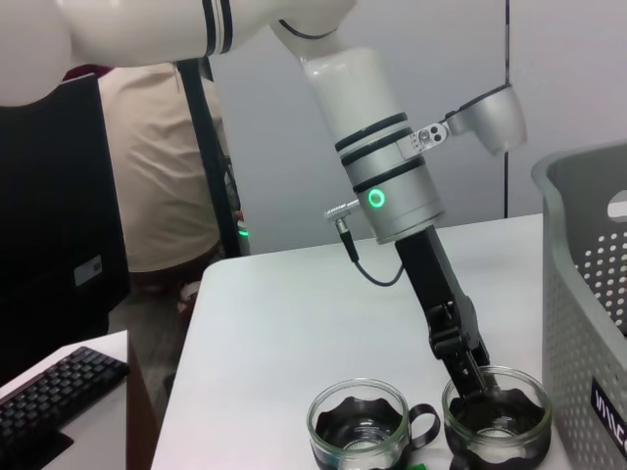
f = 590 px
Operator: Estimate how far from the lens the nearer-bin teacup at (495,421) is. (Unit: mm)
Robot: About 454 millimeters.
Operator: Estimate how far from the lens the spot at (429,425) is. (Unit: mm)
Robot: About 469 millimeters.
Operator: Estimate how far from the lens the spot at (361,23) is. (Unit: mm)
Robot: About 755 millimeters.
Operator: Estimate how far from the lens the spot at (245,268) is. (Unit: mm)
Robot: About 745 millimeters.
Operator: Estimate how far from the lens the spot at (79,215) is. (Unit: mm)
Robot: About 815 millimeters.
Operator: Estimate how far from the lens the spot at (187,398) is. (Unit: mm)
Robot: About 543 millimeters.
